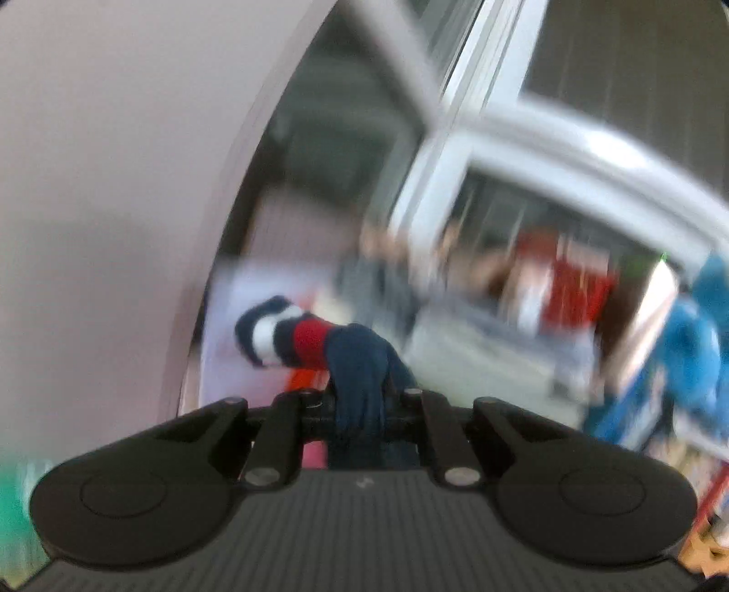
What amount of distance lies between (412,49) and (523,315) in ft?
1.27

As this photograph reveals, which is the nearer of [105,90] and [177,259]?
[105,90]

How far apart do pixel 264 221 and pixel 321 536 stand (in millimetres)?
306

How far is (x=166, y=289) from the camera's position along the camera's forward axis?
0.23m

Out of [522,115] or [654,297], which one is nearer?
[654,297]

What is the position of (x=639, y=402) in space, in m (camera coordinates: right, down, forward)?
(0.349, 0.136, 0.311)

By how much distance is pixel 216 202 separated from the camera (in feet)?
0.79

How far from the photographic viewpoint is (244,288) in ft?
1.01

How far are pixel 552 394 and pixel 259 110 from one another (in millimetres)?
375

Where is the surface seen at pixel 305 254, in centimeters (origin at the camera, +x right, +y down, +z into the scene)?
(-6.5, -4.7, 38.1)

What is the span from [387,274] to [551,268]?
0.20 m

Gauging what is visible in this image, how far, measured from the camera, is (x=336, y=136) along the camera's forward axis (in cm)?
38.5

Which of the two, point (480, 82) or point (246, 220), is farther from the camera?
point (480, 82)

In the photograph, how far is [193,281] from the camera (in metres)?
0.25

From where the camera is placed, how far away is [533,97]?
0.50 m

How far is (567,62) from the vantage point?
0.50m

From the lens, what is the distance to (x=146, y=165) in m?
0.17
